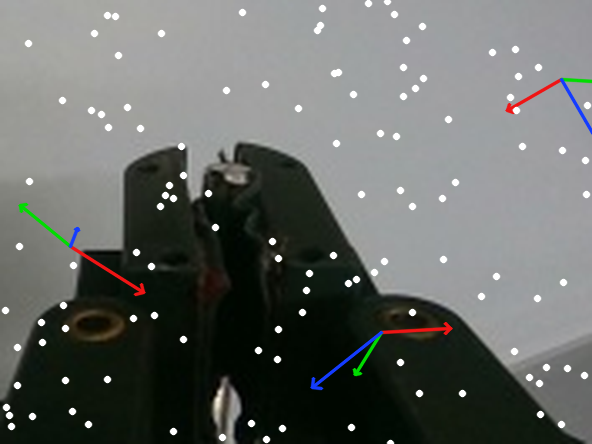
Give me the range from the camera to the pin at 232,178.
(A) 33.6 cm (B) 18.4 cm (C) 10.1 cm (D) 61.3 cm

(C) 10.1 cm

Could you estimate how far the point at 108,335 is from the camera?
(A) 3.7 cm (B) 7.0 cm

(B) 7.0 cm

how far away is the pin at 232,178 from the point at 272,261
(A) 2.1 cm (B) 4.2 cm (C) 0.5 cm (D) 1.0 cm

(A) 2.1 cm

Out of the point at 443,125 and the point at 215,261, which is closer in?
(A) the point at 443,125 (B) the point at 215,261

(B) the point at 215,261

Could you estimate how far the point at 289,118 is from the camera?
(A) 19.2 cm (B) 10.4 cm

(A) 19.2 cm

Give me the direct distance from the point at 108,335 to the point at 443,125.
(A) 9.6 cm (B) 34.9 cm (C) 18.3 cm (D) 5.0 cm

(C) 18.3 cm

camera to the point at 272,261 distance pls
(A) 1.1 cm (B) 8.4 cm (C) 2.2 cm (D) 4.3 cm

(B) 8.4 cm

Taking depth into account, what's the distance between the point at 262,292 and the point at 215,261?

0.8 cm

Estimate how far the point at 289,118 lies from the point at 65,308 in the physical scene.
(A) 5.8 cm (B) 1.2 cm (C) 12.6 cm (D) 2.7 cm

(C) 12.6 cm

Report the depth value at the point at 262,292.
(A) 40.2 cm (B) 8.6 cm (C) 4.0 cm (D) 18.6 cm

(B) 8.6 cm

